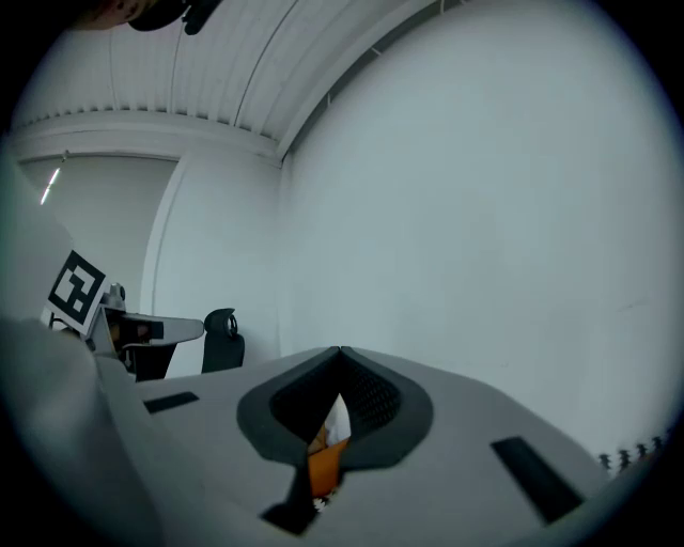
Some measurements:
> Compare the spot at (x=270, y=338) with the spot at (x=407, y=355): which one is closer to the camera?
spot at (x=407, y=355)
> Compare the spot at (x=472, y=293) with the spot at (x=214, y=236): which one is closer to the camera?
spot at (x=472, y=293)
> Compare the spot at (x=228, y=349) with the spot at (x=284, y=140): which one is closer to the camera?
spot at (x=228, y=349)
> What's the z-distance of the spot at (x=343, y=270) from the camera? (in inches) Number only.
26.4
